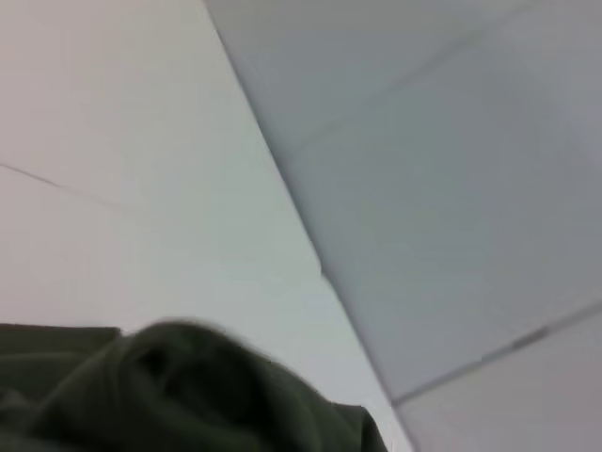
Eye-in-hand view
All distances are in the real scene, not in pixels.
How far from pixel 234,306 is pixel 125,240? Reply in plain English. About 13 cm, straight-line.
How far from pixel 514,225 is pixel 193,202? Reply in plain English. About 40 cm, straight-line.
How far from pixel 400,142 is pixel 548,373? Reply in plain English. About 34 cm, straight-line.
